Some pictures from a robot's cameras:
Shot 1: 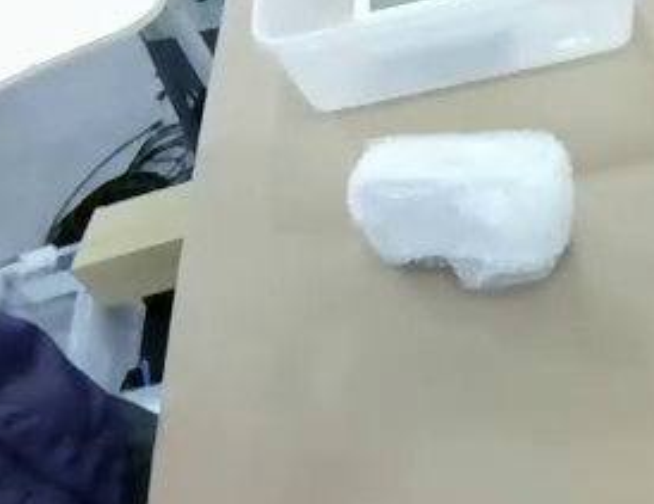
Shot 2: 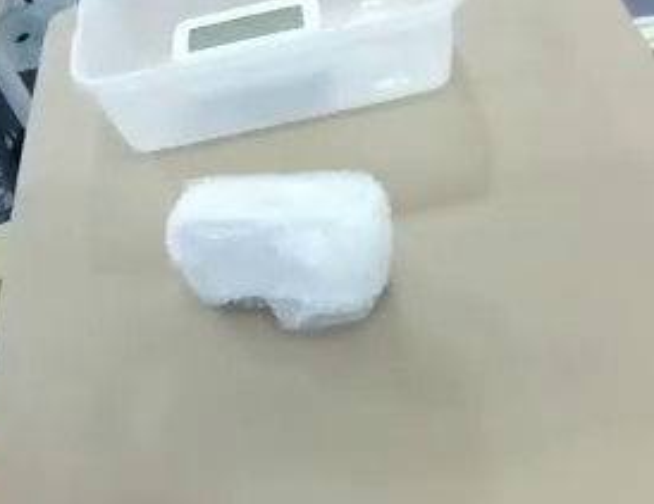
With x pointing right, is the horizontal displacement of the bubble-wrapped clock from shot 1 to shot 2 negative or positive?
negative
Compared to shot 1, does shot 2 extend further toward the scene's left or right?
right
